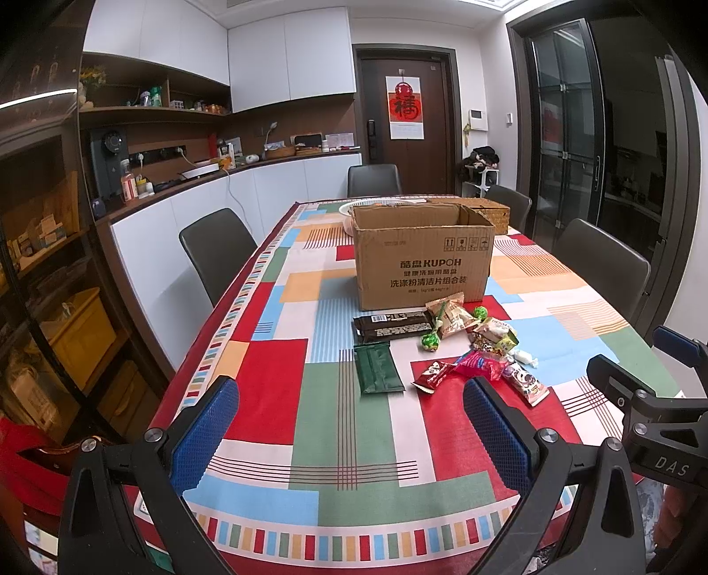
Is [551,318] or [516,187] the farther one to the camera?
[516,187]

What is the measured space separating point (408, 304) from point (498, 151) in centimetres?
229.5

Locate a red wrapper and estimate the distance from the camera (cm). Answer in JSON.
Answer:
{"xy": [431, 375], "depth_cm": 31.0}

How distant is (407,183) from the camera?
246.4 centimetres

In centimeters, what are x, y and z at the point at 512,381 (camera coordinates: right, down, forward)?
(20.8, 10.4, 29.5)

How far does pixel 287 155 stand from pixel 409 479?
2.301 meters

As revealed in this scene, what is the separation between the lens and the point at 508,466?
0.064 metres

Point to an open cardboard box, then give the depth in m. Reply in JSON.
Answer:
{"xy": [424, 261], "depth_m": 0.411}

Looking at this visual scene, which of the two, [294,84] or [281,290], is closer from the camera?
[281,290]

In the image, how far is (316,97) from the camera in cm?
169.5

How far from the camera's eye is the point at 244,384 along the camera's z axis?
13.43 inches

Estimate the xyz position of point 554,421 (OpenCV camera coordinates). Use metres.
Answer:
(0.246, 0.146, 0.235)

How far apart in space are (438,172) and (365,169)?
3.374 feet

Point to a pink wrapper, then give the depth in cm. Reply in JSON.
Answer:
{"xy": [480, 364], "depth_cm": 30.3}

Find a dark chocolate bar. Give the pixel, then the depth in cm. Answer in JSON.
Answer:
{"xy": [391, 325], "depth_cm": 40.5}

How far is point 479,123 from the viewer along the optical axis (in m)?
1.931

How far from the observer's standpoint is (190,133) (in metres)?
1.538

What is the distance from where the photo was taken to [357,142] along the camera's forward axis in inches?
80.95

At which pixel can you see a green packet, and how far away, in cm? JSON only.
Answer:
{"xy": [376, 368], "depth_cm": 34.1}

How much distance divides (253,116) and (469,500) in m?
2.680

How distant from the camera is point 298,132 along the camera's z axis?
2.008 m

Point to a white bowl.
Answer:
(347, 212)

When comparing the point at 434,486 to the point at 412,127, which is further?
the point at 412,127
